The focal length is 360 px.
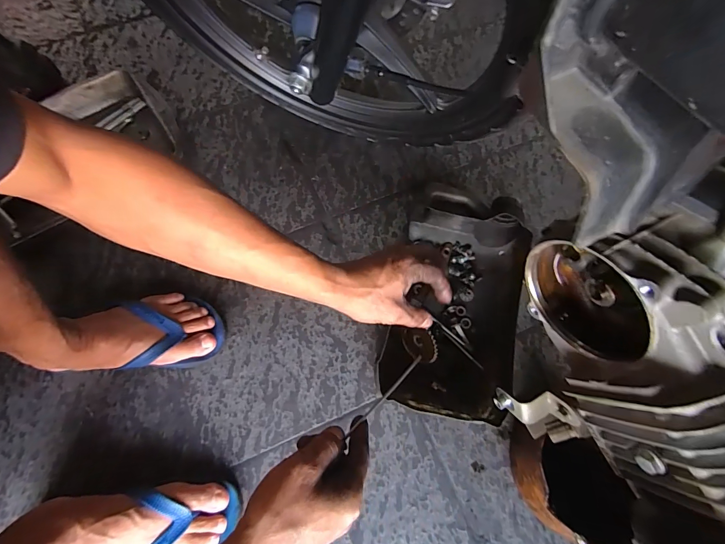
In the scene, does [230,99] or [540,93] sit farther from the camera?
[230,99]

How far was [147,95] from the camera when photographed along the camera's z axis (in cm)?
61.7

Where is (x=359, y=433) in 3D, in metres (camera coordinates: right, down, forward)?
(-0.004, 0.154, 0.339)

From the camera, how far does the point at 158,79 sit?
2.239 ft

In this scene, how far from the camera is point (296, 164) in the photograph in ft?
2.077

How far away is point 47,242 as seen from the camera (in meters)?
0.548

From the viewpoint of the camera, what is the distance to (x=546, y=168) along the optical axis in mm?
648

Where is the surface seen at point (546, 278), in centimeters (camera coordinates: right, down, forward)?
(13.5, 0.5, 26.5)

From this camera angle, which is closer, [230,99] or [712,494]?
[712,494]

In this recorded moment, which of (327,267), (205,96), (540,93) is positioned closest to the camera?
(540,93)

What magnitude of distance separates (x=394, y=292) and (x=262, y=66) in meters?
0.438

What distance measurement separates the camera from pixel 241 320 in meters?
0.542

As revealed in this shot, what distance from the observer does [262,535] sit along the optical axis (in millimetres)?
245

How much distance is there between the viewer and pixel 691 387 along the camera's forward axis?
17.4cm

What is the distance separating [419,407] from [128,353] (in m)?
0.383

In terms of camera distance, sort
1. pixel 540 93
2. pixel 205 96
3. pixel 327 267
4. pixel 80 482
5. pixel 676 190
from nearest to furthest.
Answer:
pixel 540 93 < pixel 676 190 < pixel 327 267 < pixel 80 482 < pixel 205 96

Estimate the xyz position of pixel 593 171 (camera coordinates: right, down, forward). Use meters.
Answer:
(0.082, -0.036, 0.128)

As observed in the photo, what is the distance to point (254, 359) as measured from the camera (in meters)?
0.522

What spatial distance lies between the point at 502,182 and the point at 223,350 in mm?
540

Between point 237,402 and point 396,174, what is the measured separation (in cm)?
44.8

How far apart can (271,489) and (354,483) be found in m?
0.066

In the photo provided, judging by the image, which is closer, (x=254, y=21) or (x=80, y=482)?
(x=80, y=482)

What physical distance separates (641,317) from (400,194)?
1.433 feet
